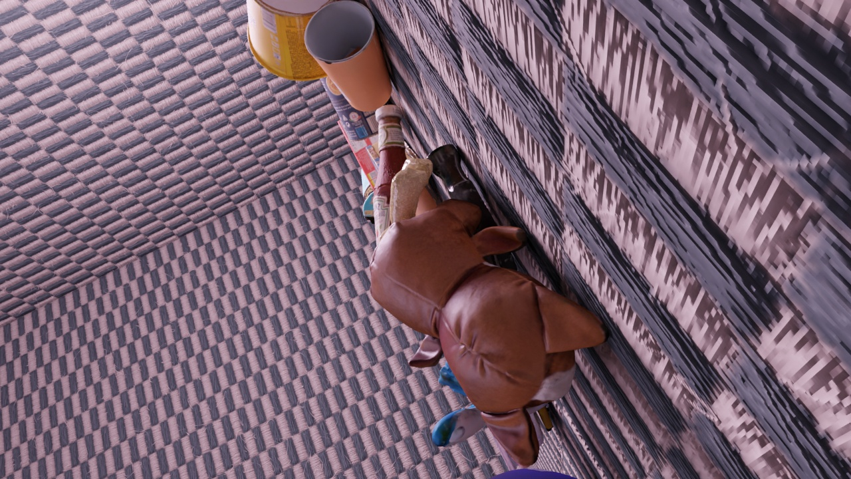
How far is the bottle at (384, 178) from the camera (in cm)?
77.5
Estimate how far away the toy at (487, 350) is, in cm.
46.3
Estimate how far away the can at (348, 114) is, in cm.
86.2
